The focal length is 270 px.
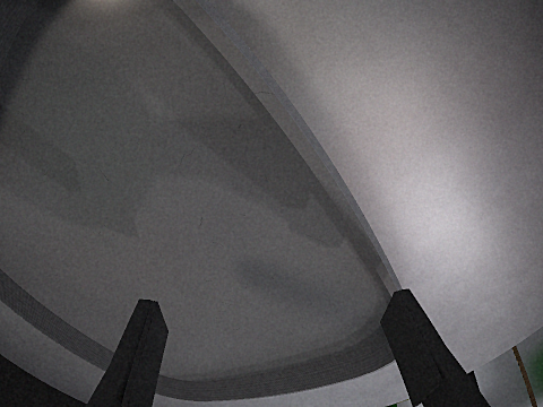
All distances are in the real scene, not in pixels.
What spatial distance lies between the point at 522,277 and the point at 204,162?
0.260 metres

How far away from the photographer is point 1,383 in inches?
18.02

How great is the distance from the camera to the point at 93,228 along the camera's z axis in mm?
119

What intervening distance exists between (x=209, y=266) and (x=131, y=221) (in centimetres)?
4.5

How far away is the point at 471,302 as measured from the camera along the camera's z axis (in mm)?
167

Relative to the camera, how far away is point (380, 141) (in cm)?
9.6

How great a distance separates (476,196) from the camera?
11.0cm

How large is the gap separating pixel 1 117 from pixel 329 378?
10.93 inches

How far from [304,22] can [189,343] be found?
0.217m

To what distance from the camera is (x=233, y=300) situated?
5.84 inches

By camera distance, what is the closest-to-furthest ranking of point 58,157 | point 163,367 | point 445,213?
point 58,157 < point 445,213 < point 163,367

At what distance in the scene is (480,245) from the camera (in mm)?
130

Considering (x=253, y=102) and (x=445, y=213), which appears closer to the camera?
(x=253, y=102)

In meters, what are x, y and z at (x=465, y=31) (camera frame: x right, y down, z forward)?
(0.074, -0.063, 0.068)

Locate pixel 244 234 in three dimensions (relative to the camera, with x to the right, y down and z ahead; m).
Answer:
(-0.012, 0.014, 0.119)

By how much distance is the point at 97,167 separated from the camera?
0.098m

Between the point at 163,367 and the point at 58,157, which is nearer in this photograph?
the point at 58,157
